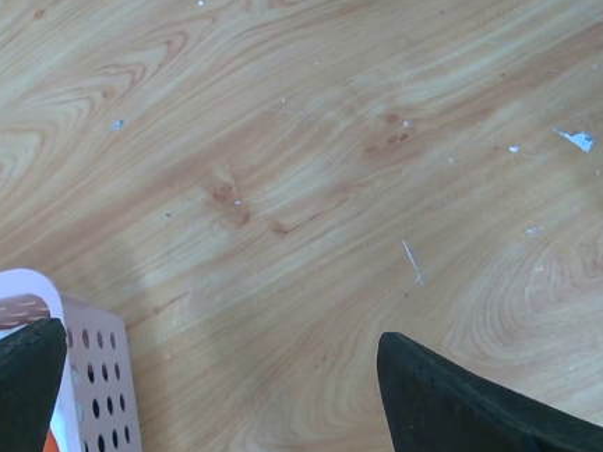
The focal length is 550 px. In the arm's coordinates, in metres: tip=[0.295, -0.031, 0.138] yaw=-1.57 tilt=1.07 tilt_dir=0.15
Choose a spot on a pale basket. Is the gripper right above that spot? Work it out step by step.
Pale basket: at (92, 391)
Where the gripper would land: (287, 352)
Offset right in the image ≈ -0.072 m
Offset up in the image ≈ -0.019 m
Image right, in the arm's axes = (cos(yaw), sin(yaw)) = (cos(-1.57), sin(-1.57)) = (0.001, -1.000)
Image up, in the arm's axes = (-sin(yaw), cos(yaw)) = (1.000, 0.001)
Move = offset right · image right + offset up · image up = -0.072 · (0.001, -1.000) + (-0.019) · (1.000, 0.001) = (-0.019, 0.072) m
Goal = tip + move = (0.295, -0.031) + (-0.019, 0.072) = (0.276, 0.041) m
Distance to move = √((-0.019)² + 0.072²) = 0.074 m
Lined up (within 0.02 m)? 0.074 ≥ 0.02, so no
